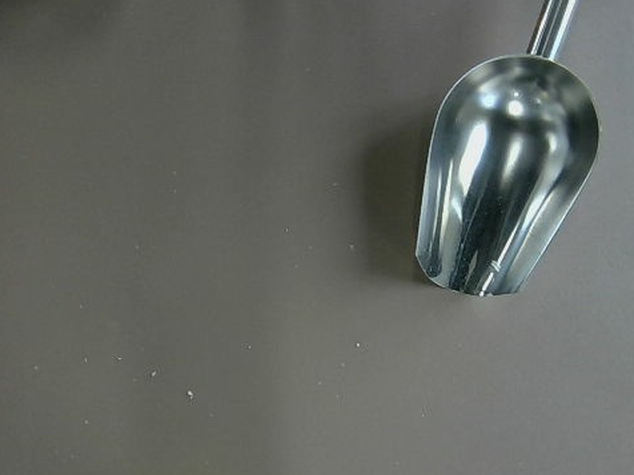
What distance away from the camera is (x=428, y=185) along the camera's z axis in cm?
37.3

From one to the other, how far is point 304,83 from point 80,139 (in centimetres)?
15.2

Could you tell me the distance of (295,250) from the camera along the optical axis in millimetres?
402

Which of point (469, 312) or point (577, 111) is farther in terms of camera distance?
point (469, 312)

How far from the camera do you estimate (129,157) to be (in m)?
0.41

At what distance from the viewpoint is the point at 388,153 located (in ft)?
1.32

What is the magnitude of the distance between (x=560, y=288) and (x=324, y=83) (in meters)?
0.20

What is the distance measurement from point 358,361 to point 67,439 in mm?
196

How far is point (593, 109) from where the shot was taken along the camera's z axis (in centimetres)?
35.0

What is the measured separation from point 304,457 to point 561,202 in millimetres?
227

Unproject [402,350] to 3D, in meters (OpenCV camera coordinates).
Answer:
(0.056, 0.073, 0.396)

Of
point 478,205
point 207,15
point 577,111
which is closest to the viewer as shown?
point 577,111

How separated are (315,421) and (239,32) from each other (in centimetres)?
25.9

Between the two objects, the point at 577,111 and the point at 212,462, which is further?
the point at 212,462

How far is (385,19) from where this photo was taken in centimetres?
40.6

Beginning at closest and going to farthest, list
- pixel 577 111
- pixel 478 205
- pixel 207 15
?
pixel 577 111
pixel 478 205
pixel 207 15

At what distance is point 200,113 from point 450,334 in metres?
0.22

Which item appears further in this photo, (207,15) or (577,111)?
(207,15)

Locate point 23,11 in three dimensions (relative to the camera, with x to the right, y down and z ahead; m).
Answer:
(-0.195, -0.151, 0.417)

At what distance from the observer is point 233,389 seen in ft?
1.31

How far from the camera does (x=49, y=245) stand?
1.345ft

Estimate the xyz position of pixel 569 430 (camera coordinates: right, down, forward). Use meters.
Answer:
(0.162, 0.124, 0.389)

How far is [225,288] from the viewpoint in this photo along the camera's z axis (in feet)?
1.32
